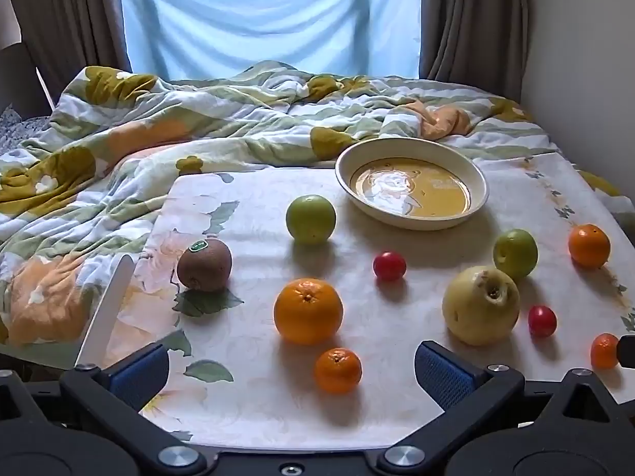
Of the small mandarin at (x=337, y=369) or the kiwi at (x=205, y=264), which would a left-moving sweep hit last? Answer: The kiwi.
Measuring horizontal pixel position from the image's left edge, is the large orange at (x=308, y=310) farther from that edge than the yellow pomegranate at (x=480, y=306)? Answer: No.
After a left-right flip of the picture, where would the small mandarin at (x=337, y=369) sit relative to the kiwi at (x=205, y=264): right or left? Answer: Left.
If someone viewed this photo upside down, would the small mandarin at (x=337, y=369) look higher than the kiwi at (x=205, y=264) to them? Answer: Yes.
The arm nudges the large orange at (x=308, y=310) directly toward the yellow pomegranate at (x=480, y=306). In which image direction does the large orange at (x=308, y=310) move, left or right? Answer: Right.
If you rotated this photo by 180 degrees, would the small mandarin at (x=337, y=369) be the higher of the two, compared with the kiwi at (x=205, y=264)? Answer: Yes.
